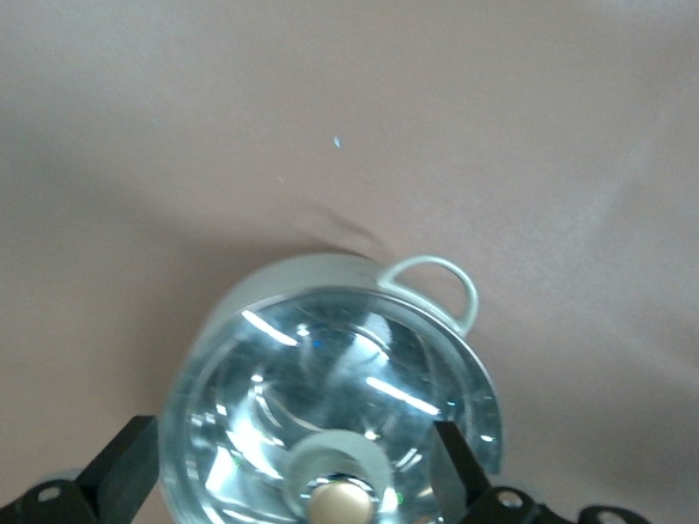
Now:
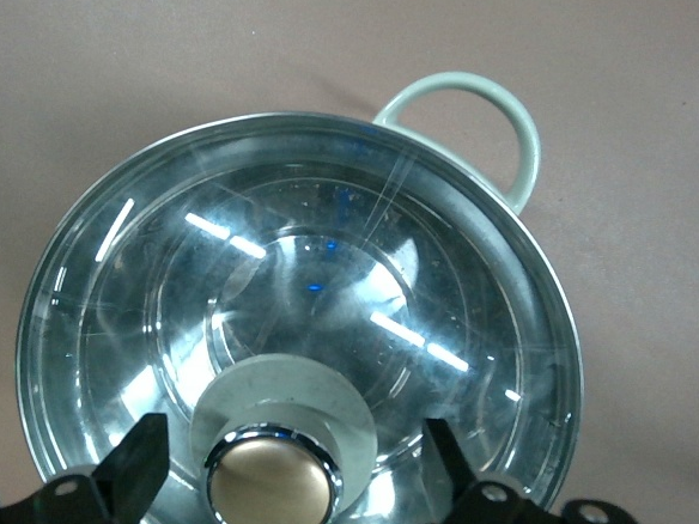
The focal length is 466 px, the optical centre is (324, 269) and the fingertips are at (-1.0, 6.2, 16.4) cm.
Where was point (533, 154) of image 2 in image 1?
[473, 298]
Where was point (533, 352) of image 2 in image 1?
[474, 400]
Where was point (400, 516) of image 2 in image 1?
[402, 510]
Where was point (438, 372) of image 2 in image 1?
[416, 416]
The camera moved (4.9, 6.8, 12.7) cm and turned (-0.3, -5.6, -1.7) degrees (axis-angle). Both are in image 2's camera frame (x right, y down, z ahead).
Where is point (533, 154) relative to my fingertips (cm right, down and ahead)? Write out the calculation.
In image 1: (473, 298)
Lens distortion: small
With the camera's turn undone = (473, 298) rotated by (0.3, 5.6, 1.7) degrees = (524, 302)
Shift in y = 302 − 154 = 148 px
Pixels from centre = 302 − 269 = 33 px
Depth = (focal length × move down − pixels from centre × move ahead) / shift = (466 × 6.8 − 33 × 12.7) / 148 = (3168.8 − 419.1) / 148 = 2749.7 / 148 = 18.6 cm
Right of the camera = (x − centre x) × depth / focal length = (533 − 324) × 18.6 / 466 = 8.3 cm
Down from the camera = (y − centre y) × depth / focal length = (154 − 269) × 18.6 / 466 = -4.6 cm
From the fingertips = (right, down, depth) − fingertips = (8.3, -4.6, 18.6) − (-1.0, 6.2, 16.4) = (9.3, -10.8, 2.2) cm
Between the fingers? no
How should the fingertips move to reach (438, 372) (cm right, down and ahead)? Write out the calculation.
In image 1: (416, 416)
Lens distortion: small
With the camera's turn undone = (416, 416) rotated by (0.3, 5.6, 1.7) degrees = (460, 420)
Shift in y = 420 − 372 = 48 px
Pixels from centre = 420 − 269 = 151 px
Depth = (focal length × move down − pixels from centre × move ahead) / shift = (466 × 6.8 − 151 × 12.7) / 48 = (3168.8 − 1917.7) / 48 = 1251.1 / 48 = 26.1 cm
Right of the camera = (x − centre x) × depth / focal length = (438 − 324) × 26.1 / 466 = 6.4 cm
Down from the camera = (y − centre y) × depth / focal length = (372 − 269) × 26.1 / 466 = 5.8 cm
From the fingertips = (right, down, depth) − fingertips = (6.4, 5.8, 26.1) − (-1.0, 6.2, 16.4) = (7.4, -0.4, 9.7) cm
Between the fingers? no
